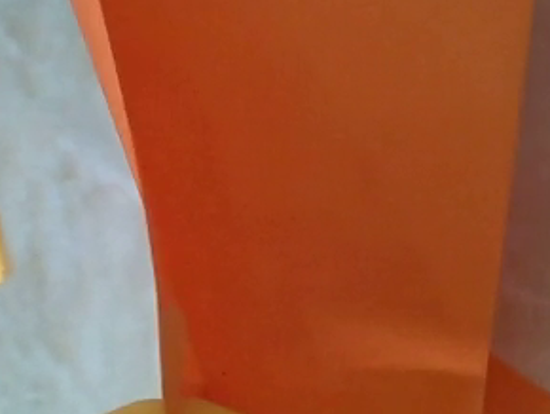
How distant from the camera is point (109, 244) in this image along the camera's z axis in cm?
28.2

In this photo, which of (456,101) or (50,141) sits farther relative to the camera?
(50,141)

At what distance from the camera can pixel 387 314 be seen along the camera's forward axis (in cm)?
14.2

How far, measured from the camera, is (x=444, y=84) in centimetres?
14.0

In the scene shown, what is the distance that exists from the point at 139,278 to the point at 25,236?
10.3 centimetres

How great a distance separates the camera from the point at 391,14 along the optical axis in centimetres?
13.5

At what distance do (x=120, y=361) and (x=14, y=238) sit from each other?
0.11 m

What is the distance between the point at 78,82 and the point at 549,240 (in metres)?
0.20

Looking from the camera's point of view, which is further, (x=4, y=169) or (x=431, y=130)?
(x=4, y=169)

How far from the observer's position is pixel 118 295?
10.96 inches

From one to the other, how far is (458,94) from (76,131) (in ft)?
0.64

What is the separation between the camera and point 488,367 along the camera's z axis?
0.535 feet

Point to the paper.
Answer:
(321, 35)

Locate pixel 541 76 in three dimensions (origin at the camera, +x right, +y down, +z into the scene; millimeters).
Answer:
(51, -25, 152)

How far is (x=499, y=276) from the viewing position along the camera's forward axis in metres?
0.16

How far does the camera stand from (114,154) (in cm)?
27.7

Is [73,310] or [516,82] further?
[73,310]

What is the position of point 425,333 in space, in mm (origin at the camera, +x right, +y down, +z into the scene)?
(27, 23, 145)
